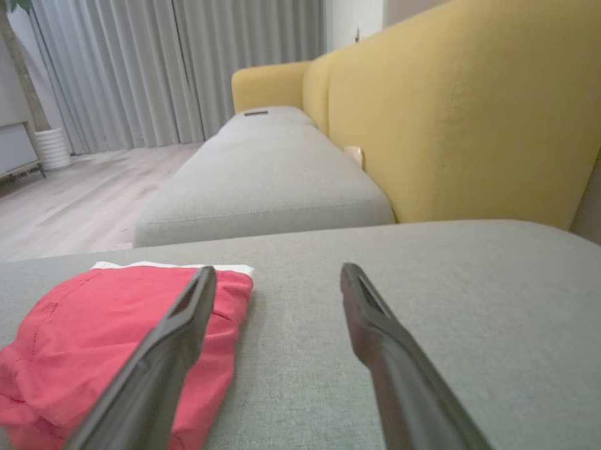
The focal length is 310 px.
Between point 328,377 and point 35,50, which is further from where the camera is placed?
point 35,50

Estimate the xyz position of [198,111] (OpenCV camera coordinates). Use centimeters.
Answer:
(-117.1, -129.4, 353.9)

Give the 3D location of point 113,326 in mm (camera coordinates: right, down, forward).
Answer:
(-126, 68, 192)

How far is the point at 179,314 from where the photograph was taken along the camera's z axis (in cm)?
8.3

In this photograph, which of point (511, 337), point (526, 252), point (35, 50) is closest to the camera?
point (511, 337)

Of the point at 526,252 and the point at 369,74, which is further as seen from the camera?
the point at 369,74

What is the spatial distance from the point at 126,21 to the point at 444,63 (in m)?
3.751

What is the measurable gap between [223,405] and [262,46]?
377.3cm

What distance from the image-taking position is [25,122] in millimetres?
2416

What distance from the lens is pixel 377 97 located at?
807 millimetres

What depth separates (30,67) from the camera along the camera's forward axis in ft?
9.611

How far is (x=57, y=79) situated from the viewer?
3226 millimetres

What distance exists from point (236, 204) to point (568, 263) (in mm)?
509

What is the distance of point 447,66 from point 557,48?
0.492 ft

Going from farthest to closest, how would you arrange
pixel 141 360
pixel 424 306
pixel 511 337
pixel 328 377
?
pixel 424 306
pixel 511 337
pixel 328 377
pixel 141 360

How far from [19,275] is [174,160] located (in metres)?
2.611

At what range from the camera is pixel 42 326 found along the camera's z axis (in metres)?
0.192

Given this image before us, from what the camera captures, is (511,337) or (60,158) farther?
(60,158)

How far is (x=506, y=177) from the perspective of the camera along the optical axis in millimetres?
557

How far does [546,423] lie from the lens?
0.570 feet

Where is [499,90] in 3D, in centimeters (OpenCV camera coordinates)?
(29.9, -20.1, 49.8)

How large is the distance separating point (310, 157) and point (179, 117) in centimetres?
320.6

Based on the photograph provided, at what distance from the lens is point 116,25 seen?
3.111 metres
